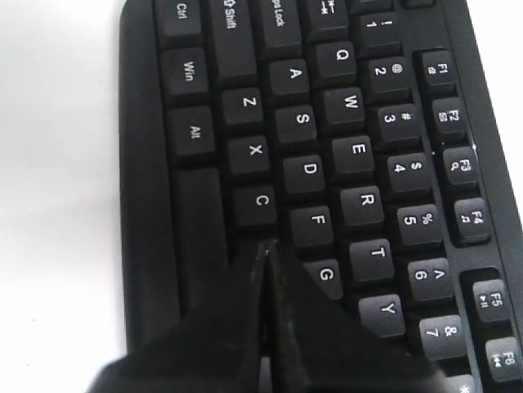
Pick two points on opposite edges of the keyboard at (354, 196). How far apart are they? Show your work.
Physical size ≈ 14.5 cm
Opposite edges: (121, 196), (512, 196)
Size in pixels = 512 − 121 = 391 px
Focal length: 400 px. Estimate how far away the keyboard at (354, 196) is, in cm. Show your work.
Depth = focal length × physical size ÷ size in pixels = 400 × 14.5 ÷ 391 = 14.8 cm
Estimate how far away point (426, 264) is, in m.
0.140
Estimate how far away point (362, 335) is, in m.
0.067
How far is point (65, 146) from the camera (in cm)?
16.6
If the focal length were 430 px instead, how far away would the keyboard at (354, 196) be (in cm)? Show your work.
Depth = focal length × physical size ÷ size in pixels = 430 × 14.5 ÷ 391 = 15.9 cm
